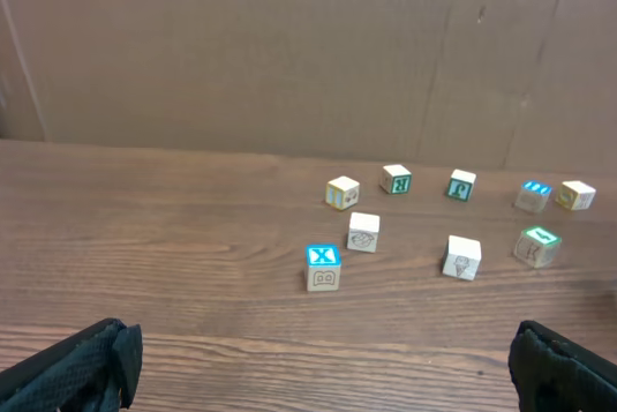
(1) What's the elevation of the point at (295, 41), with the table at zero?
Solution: 6.8 in.
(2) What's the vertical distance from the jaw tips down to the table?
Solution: 6.5 in.
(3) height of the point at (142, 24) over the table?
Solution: 7.2 in.
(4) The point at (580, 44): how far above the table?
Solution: 7.6 in.
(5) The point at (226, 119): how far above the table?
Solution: 1.9 in.
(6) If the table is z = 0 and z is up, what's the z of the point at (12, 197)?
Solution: 0.0 in.
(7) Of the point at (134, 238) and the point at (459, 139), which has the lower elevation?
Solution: The point at (134, 238).
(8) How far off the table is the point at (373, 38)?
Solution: 7.2 in.
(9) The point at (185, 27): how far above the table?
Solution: 7.2 in.
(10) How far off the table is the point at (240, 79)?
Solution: 4.5 in.
